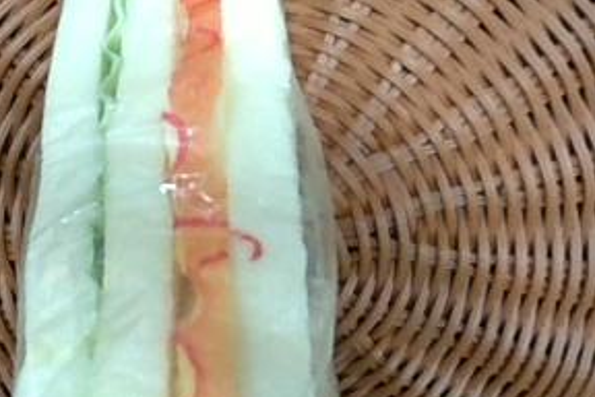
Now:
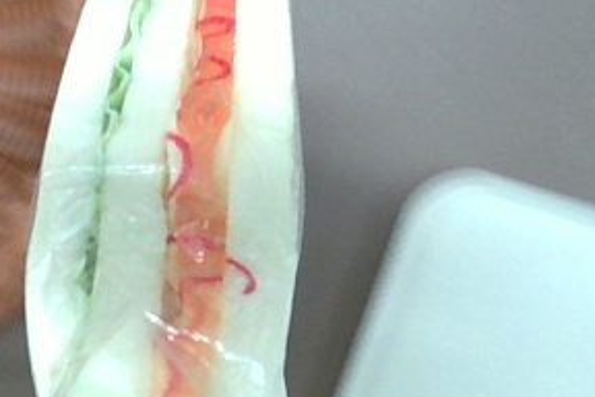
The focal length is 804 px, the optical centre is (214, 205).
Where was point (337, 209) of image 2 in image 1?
out of view
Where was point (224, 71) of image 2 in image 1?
moved
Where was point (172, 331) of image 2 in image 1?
moved
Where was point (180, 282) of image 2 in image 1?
moved
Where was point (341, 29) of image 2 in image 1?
out of view
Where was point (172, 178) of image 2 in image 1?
moved
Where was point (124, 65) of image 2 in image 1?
moved
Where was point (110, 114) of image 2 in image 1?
moved
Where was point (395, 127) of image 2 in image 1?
out of view
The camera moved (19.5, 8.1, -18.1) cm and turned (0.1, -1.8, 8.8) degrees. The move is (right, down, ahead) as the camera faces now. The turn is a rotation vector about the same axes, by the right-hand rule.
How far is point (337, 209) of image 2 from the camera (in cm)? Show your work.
In image 1: out of view, so can't triangulate
Depth ≈ 40.9 cm
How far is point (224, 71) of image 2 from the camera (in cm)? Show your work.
In image 1: it moved, so can't triangulate
Depth ≈ 16.4 cm
